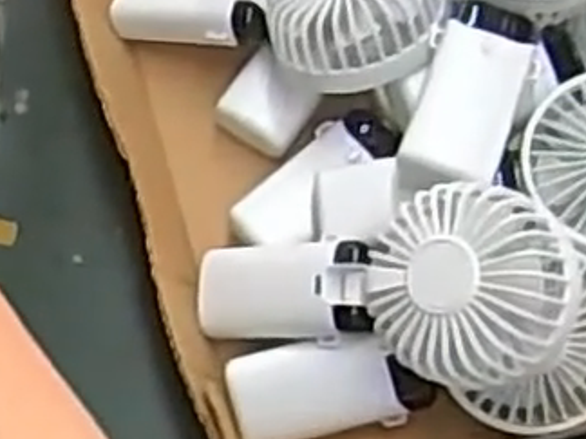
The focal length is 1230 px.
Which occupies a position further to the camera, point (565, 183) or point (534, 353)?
point (565, 183)

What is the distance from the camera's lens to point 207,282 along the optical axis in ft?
1.979

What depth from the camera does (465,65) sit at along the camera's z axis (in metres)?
0.583

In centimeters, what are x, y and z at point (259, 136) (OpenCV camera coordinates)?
(-1.8, -4.4, 64.7)

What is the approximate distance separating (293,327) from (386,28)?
0.153 meters

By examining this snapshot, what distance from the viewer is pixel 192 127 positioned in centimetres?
66.6

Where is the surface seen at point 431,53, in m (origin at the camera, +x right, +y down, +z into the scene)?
(0.066, -0.080, 0.597)

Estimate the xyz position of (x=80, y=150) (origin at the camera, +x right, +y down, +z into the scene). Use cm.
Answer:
(-11.4, -3.7, 65.0)

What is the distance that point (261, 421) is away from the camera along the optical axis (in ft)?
1.929

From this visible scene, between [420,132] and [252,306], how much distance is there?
0.113 meters

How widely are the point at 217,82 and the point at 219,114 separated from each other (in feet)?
0.059

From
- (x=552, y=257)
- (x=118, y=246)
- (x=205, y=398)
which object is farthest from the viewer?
(x=118, y=246)

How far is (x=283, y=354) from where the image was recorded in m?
0.587

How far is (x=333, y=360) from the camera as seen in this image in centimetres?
58.1

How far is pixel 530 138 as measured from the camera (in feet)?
1.932

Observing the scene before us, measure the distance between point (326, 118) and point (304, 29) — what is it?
6.2 cm

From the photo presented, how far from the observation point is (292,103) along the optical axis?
25.34 inches

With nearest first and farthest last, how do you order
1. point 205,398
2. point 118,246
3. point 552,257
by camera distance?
1. point 552,257
2. point 205,398
3. point 118,246

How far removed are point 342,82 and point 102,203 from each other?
0.141 meters

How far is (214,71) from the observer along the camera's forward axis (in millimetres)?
662

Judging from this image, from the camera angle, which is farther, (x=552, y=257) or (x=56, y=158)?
(x=56, y=158)

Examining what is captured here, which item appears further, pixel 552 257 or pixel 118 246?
pixel 118 246

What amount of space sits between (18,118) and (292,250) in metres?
0.185
